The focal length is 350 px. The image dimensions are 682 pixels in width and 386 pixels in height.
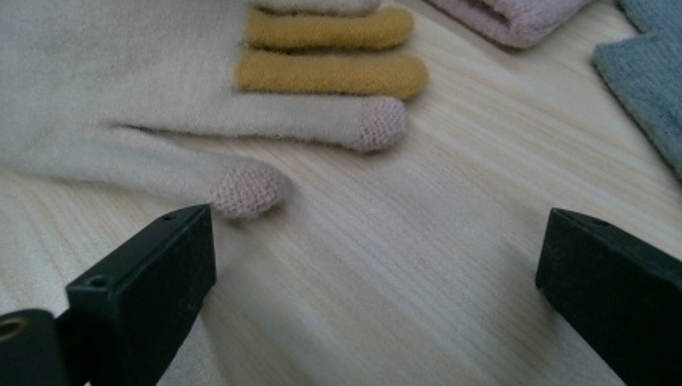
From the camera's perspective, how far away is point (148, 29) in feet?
0.388

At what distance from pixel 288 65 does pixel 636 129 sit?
0.404 feet

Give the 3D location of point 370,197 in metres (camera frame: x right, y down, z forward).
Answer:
(0.010, 0.001, 0.110)

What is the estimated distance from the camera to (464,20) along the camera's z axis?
0.145 meters

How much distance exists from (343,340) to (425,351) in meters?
0.021

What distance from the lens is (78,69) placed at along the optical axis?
11.0 cm

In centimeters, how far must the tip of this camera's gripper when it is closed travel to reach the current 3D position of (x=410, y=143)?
2.9

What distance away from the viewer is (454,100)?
0.128 metres

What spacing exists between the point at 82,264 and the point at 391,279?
0.294ft

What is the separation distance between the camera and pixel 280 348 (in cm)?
9.1

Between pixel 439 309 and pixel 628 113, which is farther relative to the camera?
pixel 628 113

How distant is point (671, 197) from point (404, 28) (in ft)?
0.341

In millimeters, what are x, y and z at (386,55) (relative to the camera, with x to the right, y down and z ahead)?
(19, -55, 139)

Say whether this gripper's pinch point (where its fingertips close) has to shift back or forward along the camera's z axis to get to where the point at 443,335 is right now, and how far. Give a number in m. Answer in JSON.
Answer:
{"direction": "back", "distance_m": 0.021}

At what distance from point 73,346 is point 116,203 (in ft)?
0.232

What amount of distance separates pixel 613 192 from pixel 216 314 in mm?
126

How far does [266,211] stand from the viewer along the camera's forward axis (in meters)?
0.109

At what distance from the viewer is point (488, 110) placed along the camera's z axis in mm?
126

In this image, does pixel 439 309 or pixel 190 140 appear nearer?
pixel 439 309

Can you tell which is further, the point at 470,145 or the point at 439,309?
the point at 470,145

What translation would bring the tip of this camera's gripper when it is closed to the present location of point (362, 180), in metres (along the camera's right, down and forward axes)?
(-0.002, -0.010, 0.001)

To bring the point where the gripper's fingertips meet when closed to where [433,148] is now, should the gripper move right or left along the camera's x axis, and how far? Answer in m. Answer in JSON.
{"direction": "right", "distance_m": 0.023}

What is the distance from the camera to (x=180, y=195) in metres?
0.093

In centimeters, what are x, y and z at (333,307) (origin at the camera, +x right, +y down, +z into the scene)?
(-0.2, 3.1, 9.5)

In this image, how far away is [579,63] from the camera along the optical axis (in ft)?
0.448
